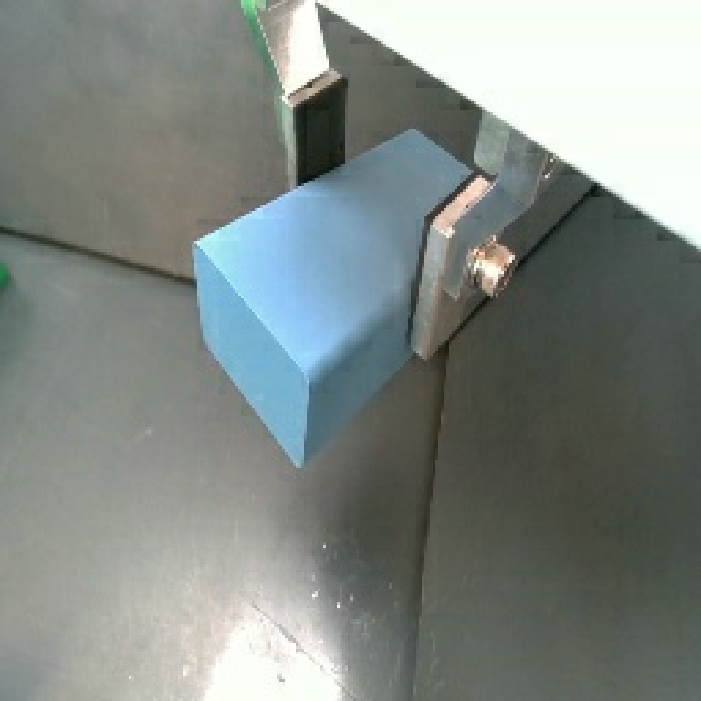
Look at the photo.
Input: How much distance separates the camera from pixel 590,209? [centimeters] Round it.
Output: 24 centimeters.
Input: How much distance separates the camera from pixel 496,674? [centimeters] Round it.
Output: 17 centimeters.
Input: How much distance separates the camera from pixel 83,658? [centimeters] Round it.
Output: 21 centimeters.
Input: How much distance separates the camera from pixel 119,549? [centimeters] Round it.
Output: 23 centimeters.
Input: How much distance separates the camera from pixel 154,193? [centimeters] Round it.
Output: 30 centimeters.
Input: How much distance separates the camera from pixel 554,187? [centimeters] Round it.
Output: 25 centimeters.
